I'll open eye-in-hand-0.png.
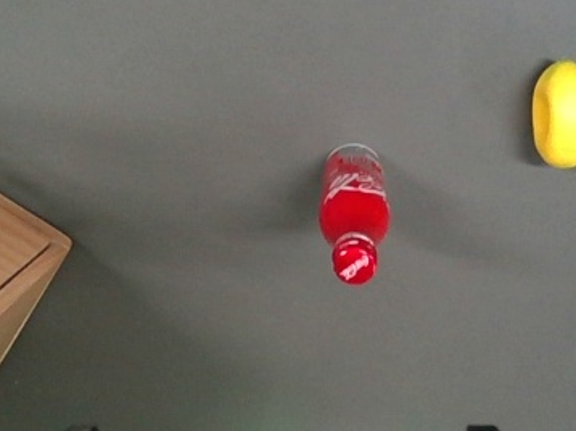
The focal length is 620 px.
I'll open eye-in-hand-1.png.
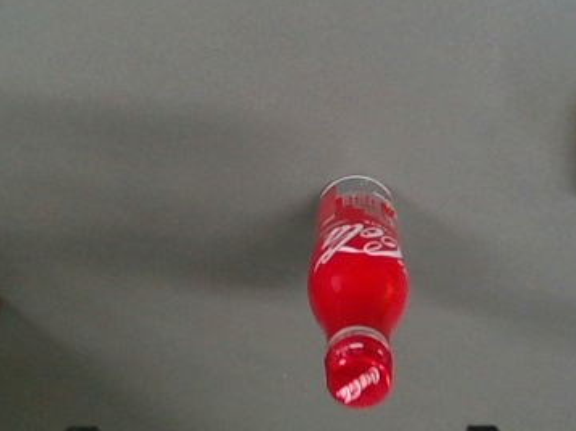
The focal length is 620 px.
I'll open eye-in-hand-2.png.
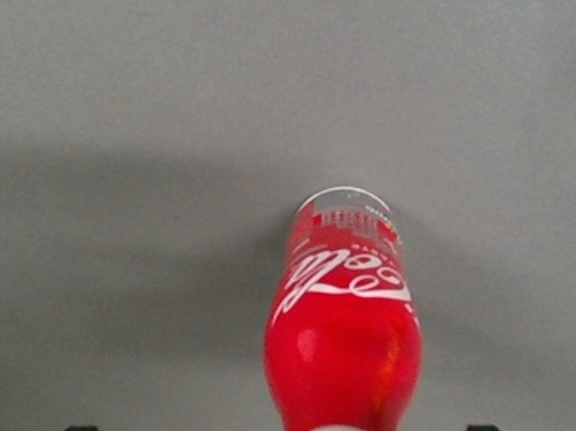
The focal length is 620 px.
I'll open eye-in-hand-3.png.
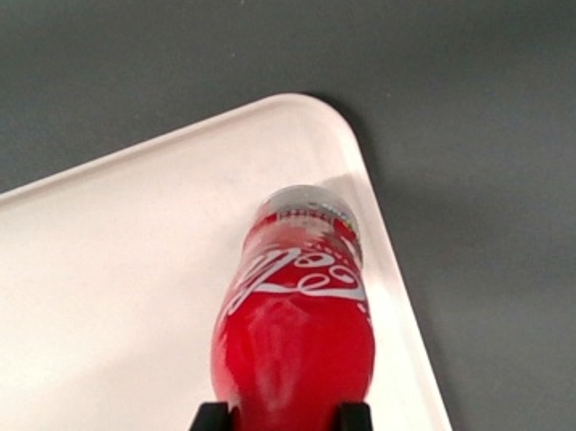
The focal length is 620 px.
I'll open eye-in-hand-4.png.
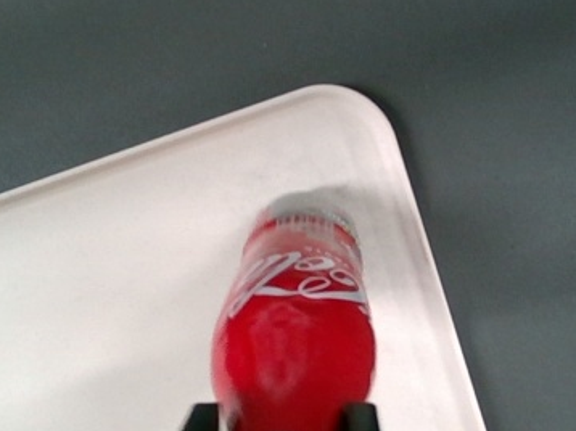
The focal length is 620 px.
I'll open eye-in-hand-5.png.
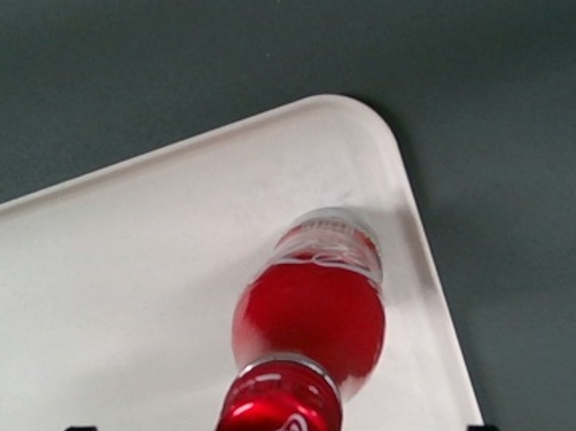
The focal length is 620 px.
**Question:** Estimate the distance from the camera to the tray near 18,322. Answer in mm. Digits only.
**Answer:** 329

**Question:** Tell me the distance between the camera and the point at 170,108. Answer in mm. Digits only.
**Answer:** 306

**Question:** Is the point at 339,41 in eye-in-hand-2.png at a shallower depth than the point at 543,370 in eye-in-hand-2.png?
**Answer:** yep

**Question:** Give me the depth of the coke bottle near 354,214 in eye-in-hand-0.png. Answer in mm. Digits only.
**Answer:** 418

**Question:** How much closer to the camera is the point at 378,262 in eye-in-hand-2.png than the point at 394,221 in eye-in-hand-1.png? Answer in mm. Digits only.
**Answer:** 168

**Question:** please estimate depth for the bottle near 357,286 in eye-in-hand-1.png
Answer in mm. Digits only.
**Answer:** 289

